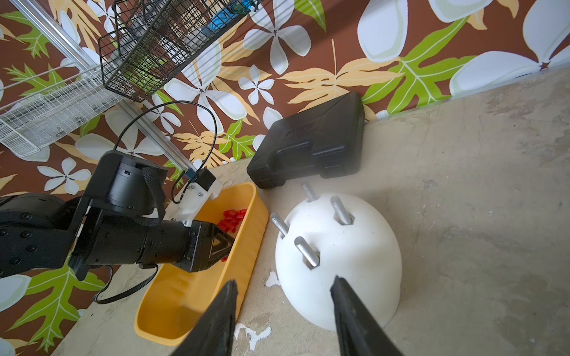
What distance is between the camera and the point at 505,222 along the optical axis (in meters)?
0.200

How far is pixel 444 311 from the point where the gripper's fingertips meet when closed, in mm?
178

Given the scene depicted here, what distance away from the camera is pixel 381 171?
323mm

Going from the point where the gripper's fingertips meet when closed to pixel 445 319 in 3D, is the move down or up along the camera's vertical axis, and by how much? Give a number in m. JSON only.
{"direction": "down", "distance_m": 0.067}

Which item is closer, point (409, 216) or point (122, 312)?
point (409, 216)

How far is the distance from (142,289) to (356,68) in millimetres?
641

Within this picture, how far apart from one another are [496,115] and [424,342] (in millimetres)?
303

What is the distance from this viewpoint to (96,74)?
1.924 feet

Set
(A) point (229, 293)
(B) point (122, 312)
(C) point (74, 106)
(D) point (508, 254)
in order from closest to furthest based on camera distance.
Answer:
(A) point (229, 293), (D) point (508, 254), (B) point (122, 312), (C) point (74, 106)

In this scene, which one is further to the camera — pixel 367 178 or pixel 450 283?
pixel 367 178

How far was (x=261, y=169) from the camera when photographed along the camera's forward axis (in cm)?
41.1

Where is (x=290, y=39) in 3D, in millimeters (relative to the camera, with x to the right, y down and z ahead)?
(14, -263, 409)

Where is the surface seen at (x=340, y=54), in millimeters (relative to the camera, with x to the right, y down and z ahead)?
(113, -228, 399)

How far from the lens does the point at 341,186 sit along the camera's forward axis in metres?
0.346

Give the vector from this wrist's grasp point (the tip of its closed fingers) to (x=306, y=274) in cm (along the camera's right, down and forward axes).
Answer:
(1.7, 1.9, 6.0)

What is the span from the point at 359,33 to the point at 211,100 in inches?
16.09

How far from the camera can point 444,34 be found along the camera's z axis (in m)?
0.331

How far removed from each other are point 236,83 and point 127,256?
42.4 centimetres

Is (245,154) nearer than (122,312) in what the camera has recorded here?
No

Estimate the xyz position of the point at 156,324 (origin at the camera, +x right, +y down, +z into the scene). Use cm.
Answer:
(-18.8, 20.4, 29.6)

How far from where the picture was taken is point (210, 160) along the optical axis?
775 mm

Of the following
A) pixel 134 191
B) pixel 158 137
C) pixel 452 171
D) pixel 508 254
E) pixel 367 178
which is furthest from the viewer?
pixel 158 137

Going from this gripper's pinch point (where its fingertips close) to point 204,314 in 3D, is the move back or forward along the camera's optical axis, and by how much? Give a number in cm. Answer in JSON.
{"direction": "back", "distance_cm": 2.3}

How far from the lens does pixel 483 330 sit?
0.161 meters

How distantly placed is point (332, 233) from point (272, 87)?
0.423 metres

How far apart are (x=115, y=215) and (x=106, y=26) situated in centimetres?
55.4

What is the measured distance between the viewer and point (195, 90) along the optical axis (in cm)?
57.2
